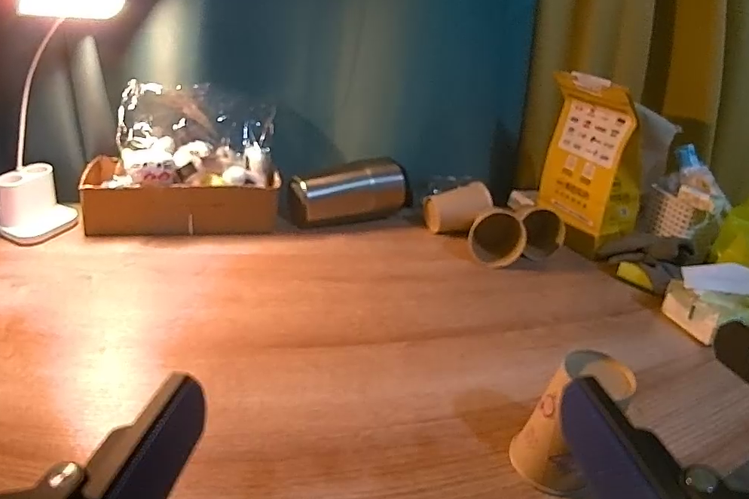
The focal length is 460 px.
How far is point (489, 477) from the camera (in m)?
0.282
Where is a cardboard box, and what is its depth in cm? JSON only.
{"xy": [127, 208], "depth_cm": 49.9}
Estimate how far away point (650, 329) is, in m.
0.476
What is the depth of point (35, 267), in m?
0.417
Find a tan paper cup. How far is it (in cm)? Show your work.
Position in the image: (450, 212)
Edges: (425, 221), (492, 199)
Size in the image = sqrt((492 - 425)^2 + (221 - 199)^2) = 71 px
Physical size ≈ 10.1 cm
Depth = focal length * physical size / size in the image = 460 * 10.1 / 71 = 65.4 cm
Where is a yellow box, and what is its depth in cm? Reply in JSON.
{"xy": [592, 163], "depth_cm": 61.4}
